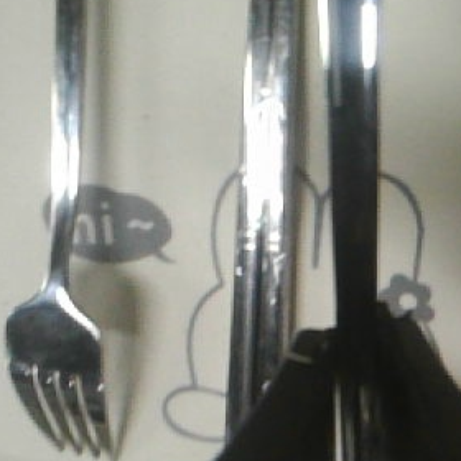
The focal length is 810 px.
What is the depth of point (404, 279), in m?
0.175
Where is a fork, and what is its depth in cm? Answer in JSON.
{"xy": [51, 341], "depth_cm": 18.3}
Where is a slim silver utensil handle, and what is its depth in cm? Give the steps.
Location: (264, 267)
Opposite edges: (242, 110), (296, 113)
Apparent size = √((296 - 242)² + (113 - 110)²) = 54 px
Actual size ≈ 1.2 cm
Depth = focal length × actual size / apparent size = 810 × 1.2 / 54 = 18.0 cm
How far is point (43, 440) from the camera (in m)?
0.208
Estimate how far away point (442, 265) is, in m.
0.172
